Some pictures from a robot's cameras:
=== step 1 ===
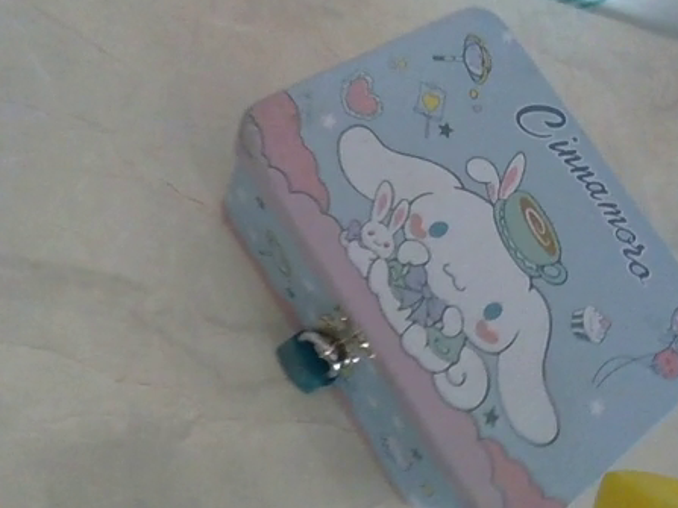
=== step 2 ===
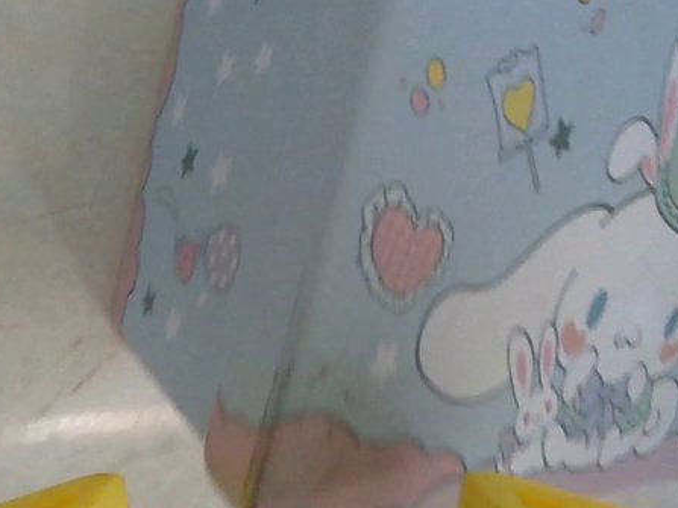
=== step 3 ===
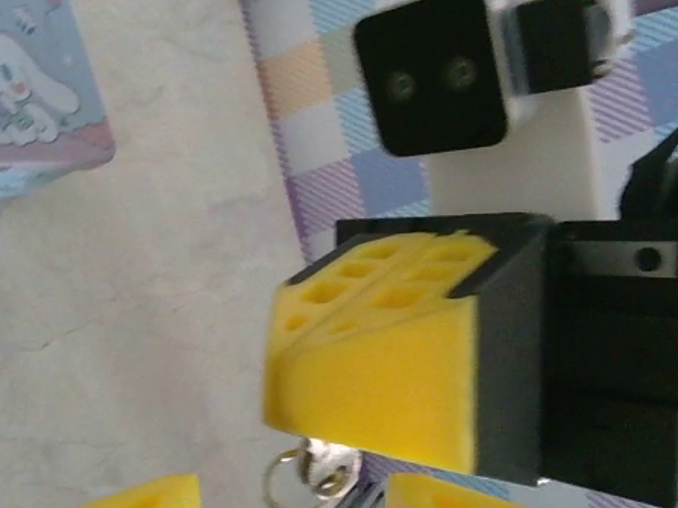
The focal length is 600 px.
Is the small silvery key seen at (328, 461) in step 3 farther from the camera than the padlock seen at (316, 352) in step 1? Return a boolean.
False
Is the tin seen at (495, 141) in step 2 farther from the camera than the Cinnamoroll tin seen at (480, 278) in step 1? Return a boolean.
False
